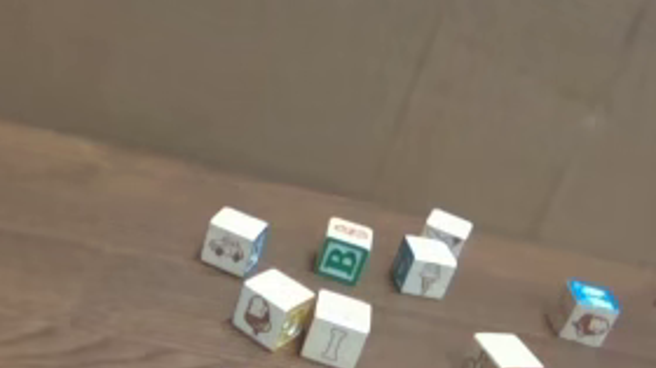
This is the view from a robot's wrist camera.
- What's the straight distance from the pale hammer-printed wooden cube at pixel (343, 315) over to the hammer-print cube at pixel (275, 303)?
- Approximately 38 mm.
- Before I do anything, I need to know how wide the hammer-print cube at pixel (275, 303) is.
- Approximately 38 mm.
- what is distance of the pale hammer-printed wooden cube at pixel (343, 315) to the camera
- Approximately 412 mm.
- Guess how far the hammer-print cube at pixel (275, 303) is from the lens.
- Approximately 408 mm.
